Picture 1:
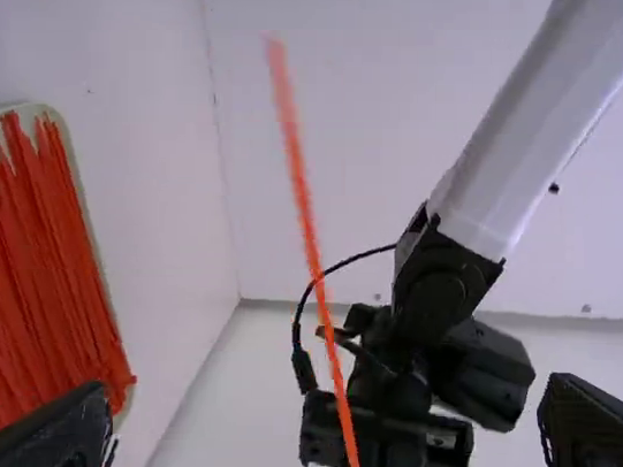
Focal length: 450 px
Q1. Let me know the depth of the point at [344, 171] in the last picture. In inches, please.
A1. Roughly 32.9 inches from the viewpoint.

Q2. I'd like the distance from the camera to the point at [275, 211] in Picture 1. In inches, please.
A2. Roughly 35.1 inches.

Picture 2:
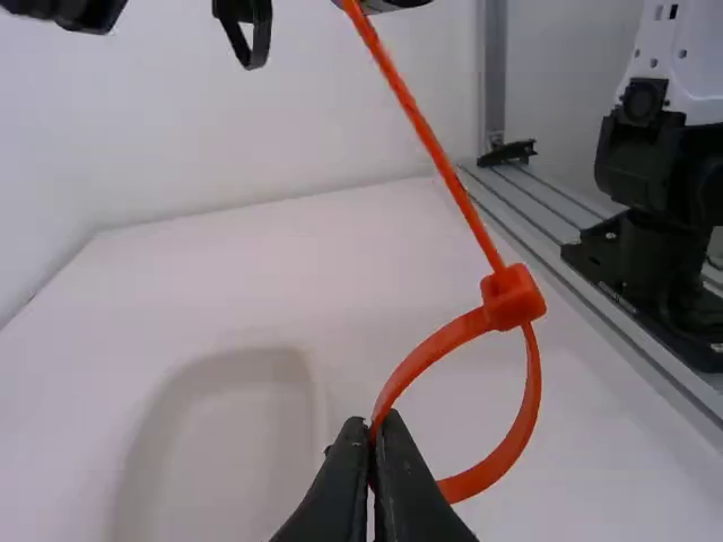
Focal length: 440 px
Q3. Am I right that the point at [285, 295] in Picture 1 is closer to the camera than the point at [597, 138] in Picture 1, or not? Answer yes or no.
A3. No

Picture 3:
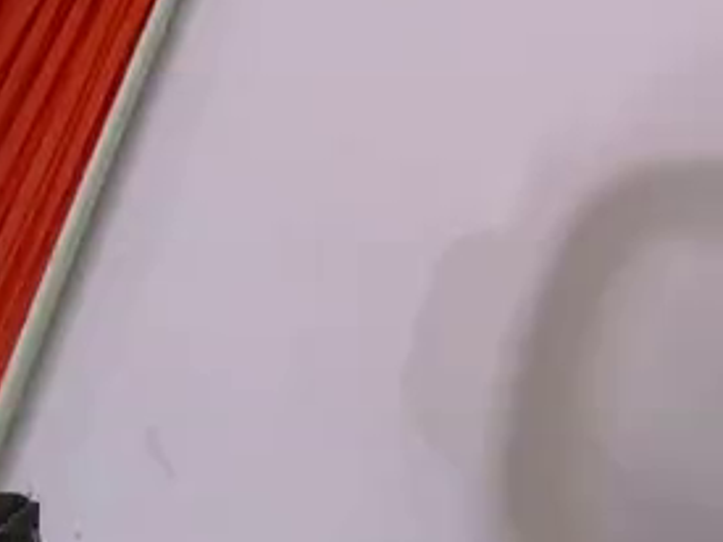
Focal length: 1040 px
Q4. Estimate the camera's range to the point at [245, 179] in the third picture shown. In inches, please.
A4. 13.9 inches, roughly.

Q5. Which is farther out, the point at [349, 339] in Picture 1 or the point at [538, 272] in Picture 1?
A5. The point at [538, 272] in Picture 1 is the more distant one.

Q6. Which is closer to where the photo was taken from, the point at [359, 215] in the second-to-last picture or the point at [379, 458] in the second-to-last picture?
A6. Pretty sure it's the point at [379, 458] in the second-to-last picture.

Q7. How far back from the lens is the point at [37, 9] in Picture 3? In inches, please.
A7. Close to 15.2 inches.

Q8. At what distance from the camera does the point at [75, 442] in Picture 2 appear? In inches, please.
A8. Somewhere near 14.5 inches.

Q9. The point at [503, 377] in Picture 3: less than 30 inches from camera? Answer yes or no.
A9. Yes

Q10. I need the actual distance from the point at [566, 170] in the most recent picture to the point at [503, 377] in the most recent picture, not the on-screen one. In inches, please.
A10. 2.7 inches or so.

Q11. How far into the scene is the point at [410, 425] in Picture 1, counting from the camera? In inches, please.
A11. The camera is 10.2 inches from the point at [410, 425] in Picture 1.

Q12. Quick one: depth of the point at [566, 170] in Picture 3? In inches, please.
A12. Around 12.7 inches.

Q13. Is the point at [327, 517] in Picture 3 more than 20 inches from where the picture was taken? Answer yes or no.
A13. No

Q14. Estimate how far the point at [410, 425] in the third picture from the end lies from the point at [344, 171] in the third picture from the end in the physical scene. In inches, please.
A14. Approximately 24.4 inches.

